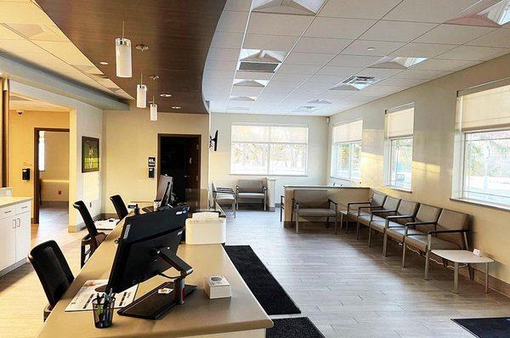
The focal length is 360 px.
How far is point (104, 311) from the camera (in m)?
1.605
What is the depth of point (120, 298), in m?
1.950
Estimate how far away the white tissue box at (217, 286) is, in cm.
197.8
